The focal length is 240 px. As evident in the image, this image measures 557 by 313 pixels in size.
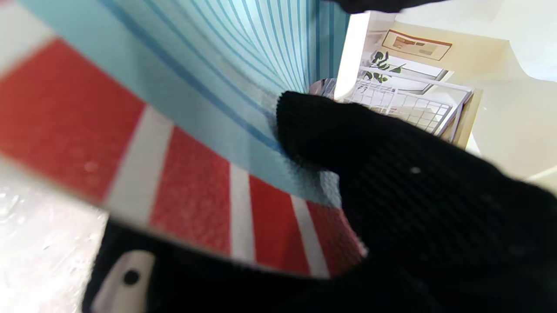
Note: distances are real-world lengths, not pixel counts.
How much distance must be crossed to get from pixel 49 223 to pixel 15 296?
0.039 m

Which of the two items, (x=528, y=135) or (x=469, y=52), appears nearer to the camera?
(x=528, y=135)

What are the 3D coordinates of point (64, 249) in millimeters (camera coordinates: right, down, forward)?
(-109, 48, 125)

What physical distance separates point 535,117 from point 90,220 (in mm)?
706

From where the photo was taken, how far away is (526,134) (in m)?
0.445

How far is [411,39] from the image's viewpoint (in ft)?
2.235

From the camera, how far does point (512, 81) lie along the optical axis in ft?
1.765

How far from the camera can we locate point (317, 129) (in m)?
0.076

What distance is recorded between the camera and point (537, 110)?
0.458 meters

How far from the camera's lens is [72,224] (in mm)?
124

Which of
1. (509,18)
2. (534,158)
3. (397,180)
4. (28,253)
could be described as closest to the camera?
(397,180)

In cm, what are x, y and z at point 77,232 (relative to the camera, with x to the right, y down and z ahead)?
(-10.4, 4.0, 12.8)

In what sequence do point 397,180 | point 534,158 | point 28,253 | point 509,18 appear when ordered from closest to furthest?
point 397,180
point 28,253
point 534,158
point 509,18

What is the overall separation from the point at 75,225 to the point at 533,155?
2.165ft

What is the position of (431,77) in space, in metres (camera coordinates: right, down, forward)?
(0.433, -0.218, 0.631)

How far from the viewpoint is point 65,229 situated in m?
0.122

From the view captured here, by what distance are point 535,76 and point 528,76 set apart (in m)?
0.029

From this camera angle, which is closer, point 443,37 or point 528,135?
point 528,135

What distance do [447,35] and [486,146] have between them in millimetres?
377

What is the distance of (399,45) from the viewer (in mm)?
687

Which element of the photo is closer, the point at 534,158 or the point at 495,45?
the point at 534,158

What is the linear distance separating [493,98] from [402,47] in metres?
0.281

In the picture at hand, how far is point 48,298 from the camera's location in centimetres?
12.7
